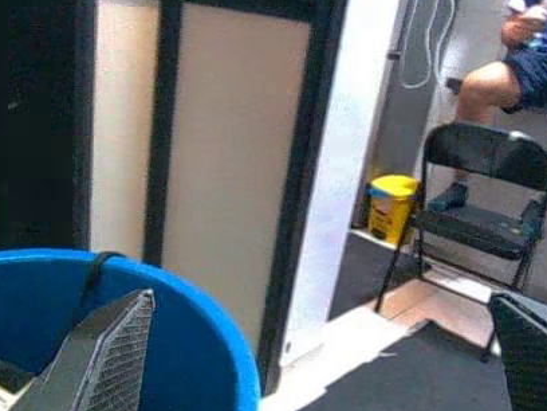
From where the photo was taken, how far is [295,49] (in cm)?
103.1

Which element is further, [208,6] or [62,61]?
[208,6]

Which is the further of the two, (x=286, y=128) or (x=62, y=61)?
(x=286, y=128)

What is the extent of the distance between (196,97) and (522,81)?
3.949ft

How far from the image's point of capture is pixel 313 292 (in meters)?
1.293

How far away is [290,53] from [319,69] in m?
0.071

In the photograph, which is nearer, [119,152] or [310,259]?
[119,152]

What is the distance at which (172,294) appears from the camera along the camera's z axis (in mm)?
379

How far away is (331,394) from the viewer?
1324 millimetres

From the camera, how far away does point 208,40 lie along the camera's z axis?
3.108ft

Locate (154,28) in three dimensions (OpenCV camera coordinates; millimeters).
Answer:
(-196, -290, 908)

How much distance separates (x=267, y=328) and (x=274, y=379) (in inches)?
5.76

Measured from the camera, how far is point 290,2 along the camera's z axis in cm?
99.4

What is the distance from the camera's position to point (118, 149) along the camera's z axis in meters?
0.914

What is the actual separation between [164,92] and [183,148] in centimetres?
10.4

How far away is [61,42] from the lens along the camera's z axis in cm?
44.8

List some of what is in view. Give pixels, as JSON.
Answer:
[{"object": "folding chair", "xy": [480, 181]}]

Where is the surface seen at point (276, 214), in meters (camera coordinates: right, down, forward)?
(0.007, 0.018, 1.134)
